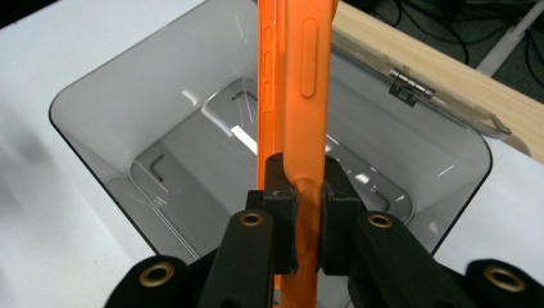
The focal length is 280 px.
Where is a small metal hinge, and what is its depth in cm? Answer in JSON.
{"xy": [408, 90], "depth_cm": 17.8}
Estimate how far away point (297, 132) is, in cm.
7.5
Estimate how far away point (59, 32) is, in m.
0.366
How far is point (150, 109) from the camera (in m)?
0.253
